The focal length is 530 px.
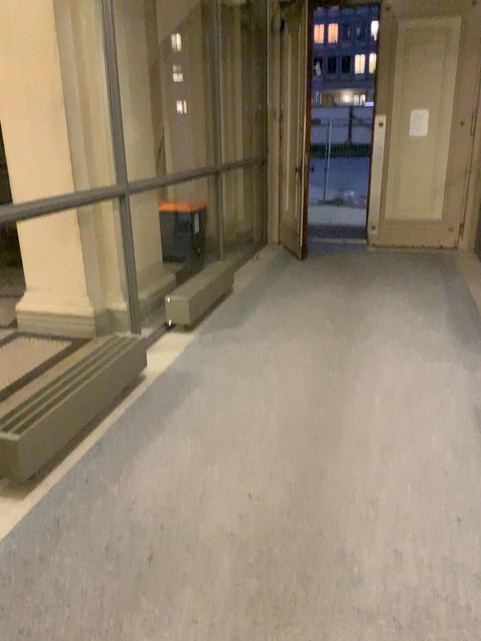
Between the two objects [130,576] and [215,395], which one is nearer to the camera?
[130,576]

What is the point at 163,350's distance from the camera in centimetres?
387

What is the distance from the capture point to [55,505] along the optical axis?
2.27 m

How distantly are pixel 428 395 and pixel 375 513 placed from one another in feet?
3.91

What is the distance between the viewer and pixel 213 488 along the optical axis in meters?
2.37

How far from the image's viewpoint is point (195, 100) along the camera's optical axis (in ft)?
16.2

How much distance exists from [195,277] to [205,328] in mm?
461

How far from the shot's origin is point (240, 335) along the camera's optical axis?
4.21 meters

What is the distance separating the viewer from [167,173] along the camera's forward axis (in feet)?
15.7

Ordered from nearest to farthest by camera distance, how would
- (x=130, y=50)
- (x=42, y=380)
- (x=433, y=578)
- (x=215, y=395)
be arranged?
1. (x=433, y=578)
2. (x=215, y=395)
3. (x=42, y=380)
4. (x=130, y=50)

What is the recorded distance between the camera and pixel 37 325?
421 centimetres

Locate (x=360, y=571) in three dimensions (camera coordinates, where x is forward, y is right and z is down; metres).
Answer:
(1.91, 0.44, 0.92)

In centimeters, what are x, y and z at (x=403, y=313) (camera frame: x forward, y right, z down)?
(464, 143, 0)

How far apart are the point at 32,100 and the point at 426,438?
11.1 ft

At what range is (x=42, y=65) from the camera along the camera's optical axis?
3641 mm

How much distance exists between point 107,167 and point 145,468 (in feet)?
7.96

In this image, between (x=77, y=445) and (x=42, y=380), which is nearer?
(x=77, y=445)

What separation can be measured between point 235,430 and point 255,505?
619mm

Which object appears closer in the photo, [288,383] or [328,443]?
[328,443]

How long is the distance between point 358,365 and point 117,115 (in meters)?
2.55

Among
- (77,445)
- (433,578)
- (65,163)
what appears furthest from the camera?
(65,163)

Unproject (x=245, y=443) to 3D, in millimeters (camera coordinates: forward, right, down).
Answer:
(2721, 31, 665)

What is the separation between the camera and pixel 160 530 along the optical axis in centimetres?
212
